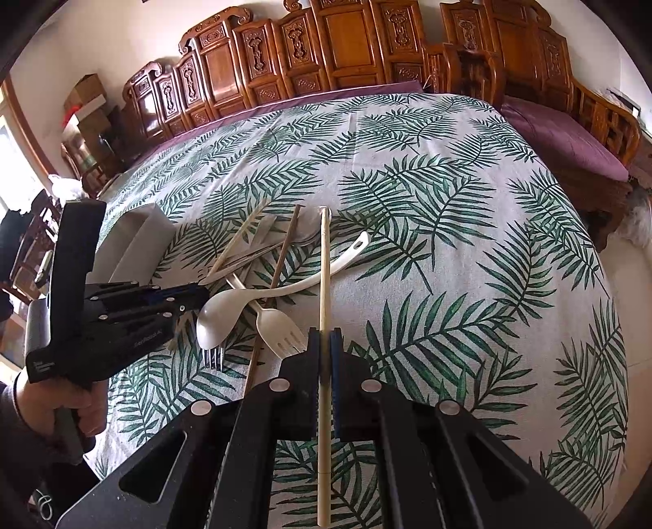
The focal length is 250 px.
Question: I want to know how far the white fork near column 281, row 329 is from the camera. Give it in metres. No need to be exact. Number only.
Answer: 0.17

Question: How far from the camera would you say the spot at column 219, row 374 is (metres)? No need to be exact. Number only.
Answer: 0.18

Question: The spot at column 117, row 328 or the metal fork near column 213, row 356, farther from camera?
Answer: metal fork near column 213, row 356

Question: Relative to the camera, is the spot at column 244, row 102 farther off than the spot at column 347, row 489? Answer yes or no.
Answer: Yes

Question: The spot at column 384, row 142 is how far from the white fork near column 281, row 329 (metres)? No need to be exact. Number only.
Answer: 0.30

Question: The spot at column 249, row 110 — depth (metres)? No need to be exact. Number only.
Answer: 1.03

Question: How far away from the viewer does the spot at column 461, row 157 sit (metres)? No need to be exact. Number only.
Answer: 0.27

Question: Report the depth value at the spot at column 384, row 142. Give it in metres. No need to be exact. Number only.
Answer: 0.33

